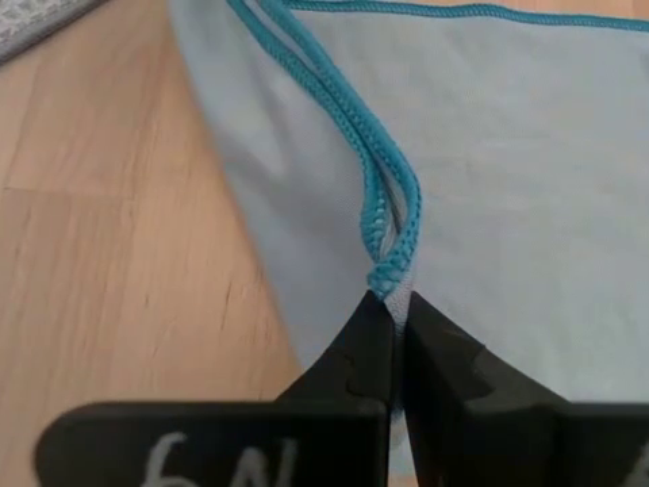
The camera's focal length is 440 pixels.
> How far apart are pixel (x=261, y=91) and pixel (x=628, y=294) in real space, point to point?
About 17.6cm
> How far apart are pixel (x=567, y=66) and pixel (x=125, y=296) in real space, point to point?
About 22.5cm
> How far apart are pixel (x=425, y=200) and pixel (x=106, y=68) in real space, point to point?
About 14.3cm
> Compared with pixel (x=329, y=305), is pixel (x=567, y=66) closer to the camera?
No
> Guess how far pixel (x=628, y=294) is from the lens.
About 17.7cm
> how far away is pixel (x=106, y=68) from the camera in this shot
About 18.6cm
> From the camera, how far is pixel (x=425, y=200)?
About 18.2cm
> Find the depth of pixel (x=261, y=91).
About 18.3cm
